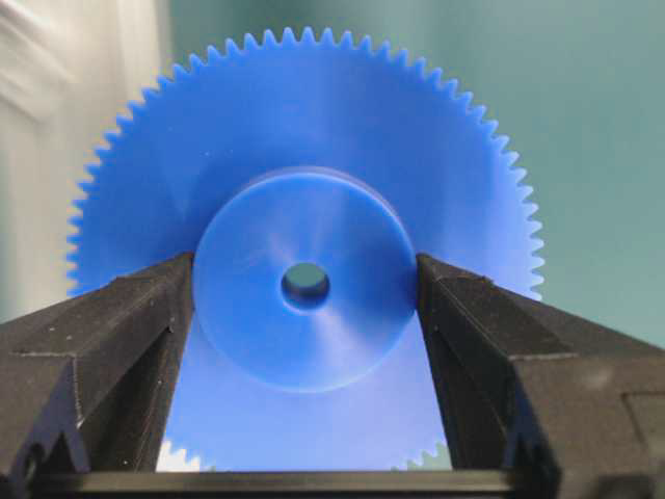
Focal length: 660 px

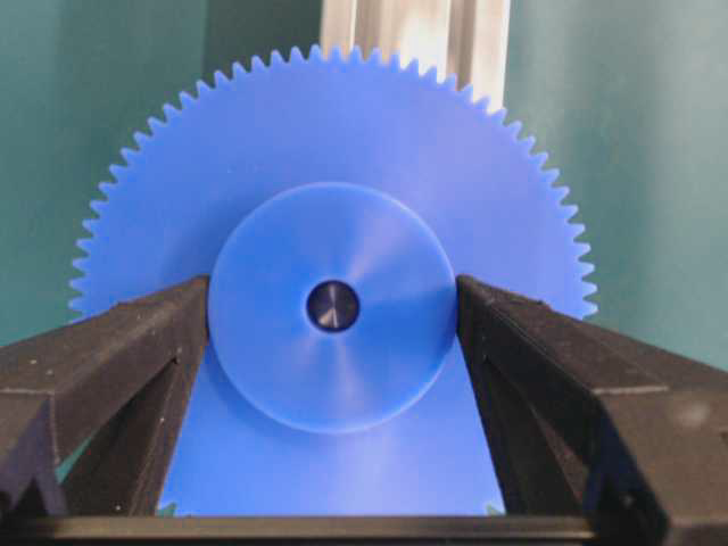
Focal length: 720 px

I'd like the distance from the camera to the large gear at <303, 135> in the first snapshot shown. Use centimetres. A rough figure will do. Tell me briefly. 16 centimeters.
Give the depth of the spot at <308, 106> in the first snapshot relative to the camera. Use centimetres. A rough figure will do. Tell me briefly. It's 16 centimeters away.
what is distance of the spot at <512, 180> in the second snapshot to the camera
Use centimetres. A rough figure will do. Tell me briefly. Somewhere near 17 centimeters.
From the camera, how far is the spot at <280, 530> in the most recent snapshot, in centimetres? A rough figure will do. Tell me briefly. Close to 7 centimeters.
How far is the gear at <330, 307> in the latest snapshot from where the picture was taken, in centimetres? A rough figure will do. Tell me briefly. Looks like 16 centimeters.
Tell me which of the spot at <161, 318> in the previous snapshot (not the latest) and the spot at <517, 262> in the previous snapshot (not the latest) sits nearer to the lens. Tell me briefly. Closer: the spot at <161, 318> in the previous snapshot (not the latest)
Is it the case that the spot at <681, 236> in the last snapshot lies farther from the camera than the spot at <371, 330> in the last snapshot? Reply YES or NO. YES
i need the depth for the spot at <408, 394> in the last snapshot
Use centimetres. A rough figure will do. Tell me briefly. The camera is 16 centimeters from the spot at <408, 394> in the last snapshot.
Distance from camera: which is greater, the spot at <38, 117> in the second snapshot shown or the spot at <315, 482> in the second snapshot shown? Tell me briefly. The more distant is the spot at <38, 117> in the second snapshot shown.
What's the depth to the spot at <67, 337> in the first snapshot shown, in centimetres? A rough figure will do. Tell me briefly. 10 centimeters from the camera.
